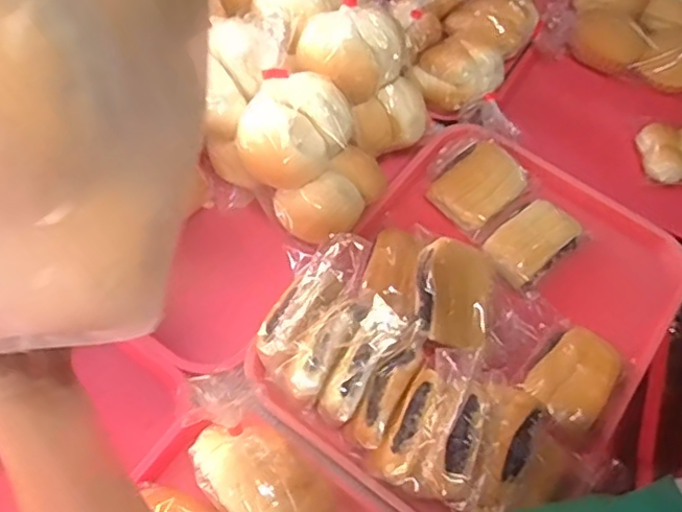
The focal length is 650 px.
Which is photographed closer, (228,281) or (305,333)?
(305,333)

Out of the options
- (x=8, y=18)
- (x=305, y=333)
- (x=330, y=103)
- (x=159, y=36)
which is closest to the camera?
(x=8, y=18)

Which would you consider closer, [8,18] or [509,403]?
[8,18]

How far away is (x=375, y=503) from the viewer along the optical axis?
20.92 inches

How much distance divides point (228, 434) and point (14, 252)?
0.277 meters

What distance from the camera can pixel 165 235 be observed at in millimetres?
276

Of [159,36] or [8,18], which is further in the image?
[159,36]

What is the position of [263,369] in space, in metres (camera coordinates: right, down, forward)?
(-0.070, 0.102, 0.574)

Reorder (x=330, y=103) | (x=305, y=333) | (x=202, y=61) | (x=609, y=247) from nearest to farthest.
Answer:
1. (x=202, y=61)
2. (x=305, y=333)
3. (x=330, y=103)
4. (x=609, y=247)

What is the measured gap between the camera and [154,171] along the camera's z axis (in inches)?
10.38

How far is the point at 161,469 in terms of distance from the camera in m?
0.516

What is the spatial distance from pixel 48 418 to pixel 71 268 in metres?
0.153

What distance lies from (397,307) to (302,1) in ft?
1.061

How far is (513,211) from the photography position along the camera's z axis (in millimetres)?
706

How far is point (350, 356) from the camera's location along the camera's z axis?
0.525 metres

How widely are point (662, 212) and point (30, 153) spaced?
0.701 m

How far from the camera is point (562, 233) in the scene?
27.03 inches

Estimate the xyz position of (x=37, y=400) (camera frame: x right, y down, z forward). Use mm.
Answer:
(-173, 82, 355)

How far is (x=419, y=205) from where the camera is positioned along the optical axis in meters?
0.706

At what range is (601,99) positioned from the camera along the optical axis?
84.6cm

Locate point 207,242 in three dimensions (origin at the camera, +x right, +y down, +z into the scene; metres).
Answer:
(-0.139, -0.013, 0.668)

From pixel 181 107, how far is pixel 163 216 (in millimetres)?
50

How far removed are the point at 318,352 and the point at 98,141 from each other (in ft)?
1.107
